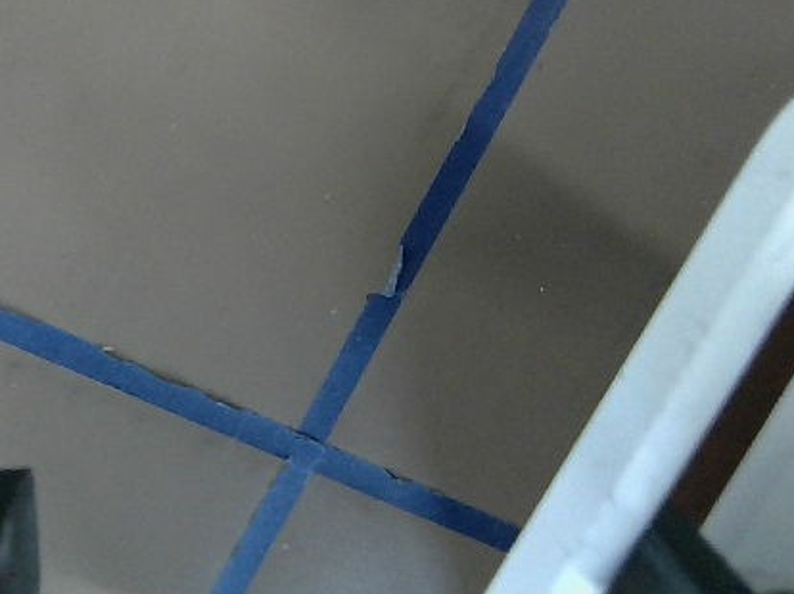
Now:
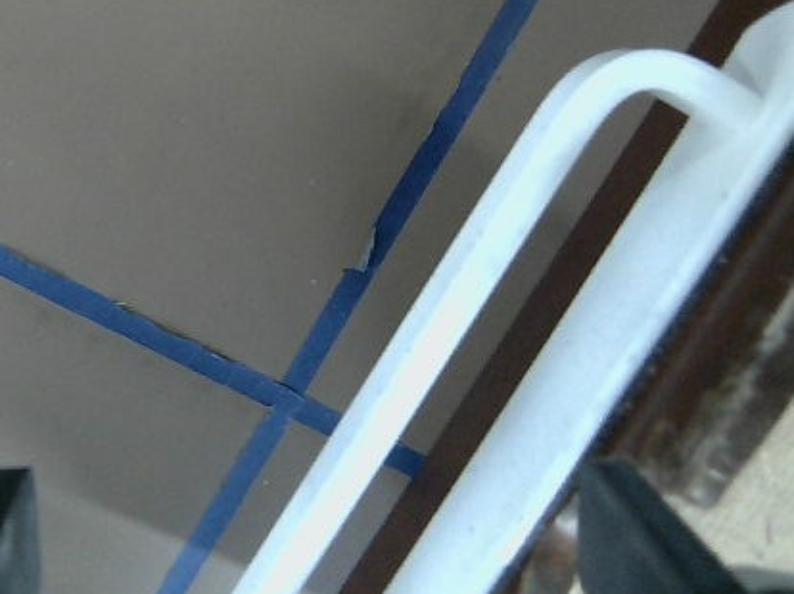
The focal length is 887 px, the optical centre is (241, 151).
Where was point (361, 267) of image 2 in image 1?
[388, 291]
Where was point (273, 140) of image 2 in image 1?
[281, 147]
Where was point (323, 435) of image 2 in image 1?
[348, 489]
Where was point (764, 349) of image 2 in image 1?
out of view
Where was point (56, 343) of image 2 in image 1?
[31, 400]
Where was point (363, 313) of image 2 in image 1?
[391, 344]
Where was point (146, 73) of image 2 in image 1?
[127, 73]
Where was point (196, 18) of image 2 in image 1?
[185, 4]
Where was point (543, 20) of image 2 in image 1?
out of view
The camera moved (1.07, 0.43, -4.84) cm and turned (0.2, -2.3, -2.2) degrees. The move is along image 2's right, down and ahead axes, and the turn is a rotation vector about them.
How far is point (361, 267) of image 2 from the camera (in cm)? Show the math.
In image 1: (388, 291)
Lens distortion: small
Without the rotation = (388, 291) rotated by (-0.2, 2.3, 2.2) degrees = (419, 301)
Disparity in x = 419 - 361 = 58 px
Pixels from centre = 419 - 241 = 178 px
Depth = (focal length * move right - pixels from centre * move ahead) / disparity = (887 * 1.07 - 178 * (-4.84)) / 58 = (949.09 - (-861.52)) / 58 = 1810.61 / 58 = 31.2 cm
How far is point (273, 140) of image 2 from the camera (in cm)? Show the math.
In image 1: (281, 147)
Lens distortion: small
Without the rotation = (281, 147) rotated by (-0.2, 2.3, 2.2) degrees = (317, 152)
Disparity in x = 317 - 273 = 44 px
Pixels from centre = 317 - 241 = 76 px
Depth = (focal length * move right - pixels from centre * move ahead) / disparity = (887 * 1.07 - 76 * (-4.84)) / 44 = (949.09 - (-367.84)) / 44 = 1316.93 / 44 = 29.9 cm
